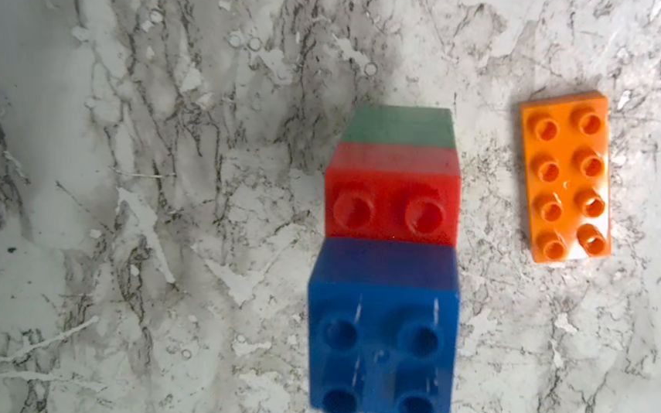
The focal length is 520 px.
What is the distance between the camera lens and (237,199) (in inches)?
8.87

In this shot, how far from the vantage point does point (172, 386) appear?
0.271m

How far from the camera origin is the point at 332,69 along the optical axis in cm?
19.7

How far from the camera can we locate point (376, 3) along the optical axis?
0.606ft

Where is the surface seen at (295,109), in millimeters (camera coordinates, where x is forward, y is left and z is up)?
(206, 13, 37)

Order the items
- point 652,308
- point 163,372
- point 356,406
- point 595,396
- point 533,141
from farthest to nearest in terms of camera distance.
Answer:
point 163,372
point 595,396
point 652,308
point 533,141
point 356,406

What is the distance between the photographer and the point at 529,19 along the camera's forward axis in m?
0.180

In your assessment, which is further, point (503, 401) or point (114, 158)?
point (503, 401)

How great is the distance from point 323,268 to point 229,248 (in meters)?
0.136

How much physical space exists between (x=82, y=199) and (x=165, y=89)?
0.063 m

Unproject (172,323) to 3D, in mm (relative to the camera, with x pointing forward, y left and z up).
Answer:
(256, 71, -50)

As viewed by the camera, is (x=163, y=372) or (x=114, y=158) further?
(x=163, y=372)

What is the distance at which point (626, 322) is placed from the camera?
225 millimetres

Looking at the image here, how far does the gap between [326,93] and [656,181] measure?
0.448 ft

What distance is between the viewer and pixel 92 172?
229 mm

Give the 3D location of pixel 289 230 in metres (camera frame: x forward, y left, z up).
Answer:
(0.228, 0.016, -0.009)

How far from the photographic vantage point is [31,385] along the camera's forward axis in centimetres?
28.2

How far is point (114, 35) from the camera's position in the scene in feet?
0.665

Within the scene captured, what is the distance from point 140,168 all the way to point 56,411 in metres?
0.140

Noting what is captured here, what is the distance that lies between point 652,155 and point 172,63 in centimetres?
19.2

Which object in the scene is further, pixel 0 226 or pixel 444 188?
pixel 0 226

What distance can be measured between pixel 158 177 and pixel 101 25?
6.0cm

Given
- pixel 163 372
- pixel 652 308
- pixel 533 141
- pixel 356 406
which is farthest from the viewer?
pixel 163 372
